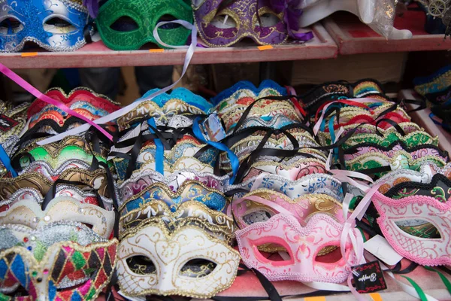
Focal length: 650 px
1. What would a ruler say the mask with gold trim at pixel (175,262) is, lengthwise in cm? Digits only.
17.5
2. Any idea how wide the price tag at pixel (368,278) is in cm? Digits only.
5.4
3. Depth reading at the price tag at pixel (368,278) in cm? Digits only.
97.9
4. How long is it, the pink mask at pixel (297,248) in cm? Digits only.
17.8
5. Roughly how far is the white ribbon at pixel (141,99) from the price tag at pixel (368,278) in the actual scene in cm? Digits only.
49.5
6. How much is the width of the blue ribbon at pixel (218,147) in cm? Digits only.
1.3
